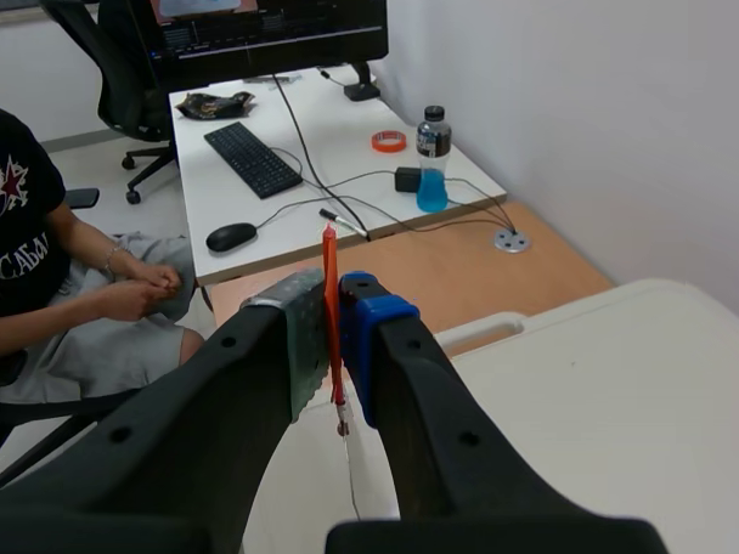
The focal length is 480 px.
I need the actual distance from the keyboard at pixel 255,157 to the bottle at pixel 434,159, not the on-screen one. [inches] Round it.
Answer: 20
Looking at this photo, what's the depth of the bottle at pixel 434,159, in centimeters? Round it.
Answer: 96
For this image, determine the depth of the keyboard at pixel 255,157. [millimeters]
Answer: 1230
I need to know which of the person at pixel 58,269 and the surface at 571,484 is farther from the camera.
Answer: person at pixel 58,269
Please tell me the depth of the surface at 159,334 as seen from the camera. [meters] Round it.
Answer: 1.05
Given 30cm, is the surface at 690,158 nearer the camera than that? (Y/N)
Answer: N.
